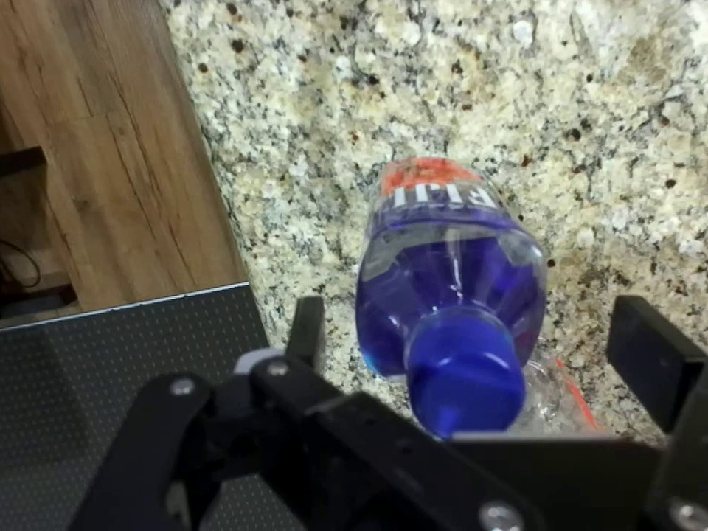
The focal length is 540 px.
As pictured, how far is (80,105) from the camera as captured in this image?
3.753 feet

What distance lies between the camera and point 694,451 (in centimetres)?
8.1

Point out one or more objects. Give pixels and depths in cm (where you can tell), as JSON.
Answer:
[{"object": "red strip", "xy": [577, 397]}, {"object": "blue cap", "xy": [462, 375], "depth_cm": 13.0}]

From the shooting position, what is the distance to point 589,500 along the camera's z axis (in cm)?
8.1

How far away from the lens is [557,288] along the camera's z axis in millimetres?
314

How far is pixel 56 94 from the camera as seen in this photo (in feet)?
3.741

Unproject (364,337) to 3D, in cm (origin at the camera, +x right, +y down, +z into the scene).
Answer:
(0.4, 2.3, 17.5)

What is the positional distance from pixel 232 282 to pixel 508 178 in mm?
1044

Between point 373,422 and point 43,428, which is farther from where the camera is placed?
point 43,428

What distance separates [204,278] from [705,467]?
4.119 ft

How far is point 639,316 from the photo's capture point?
141 millimetres

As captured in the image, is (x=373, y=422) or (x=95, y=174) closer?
(x=373, y=422)

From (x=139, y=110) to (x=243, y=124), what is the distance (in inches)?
37.79

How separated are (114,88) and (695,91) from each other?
1116 millimetres

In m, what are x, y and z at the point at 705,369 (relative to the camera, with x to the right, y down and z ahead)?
(0.076, 0.022, 0.114)

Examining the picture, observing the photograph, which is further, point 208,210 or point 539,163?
point 208,210

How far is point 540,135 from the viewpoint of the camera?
284 mm

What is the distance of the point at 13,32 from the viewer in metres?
1.101
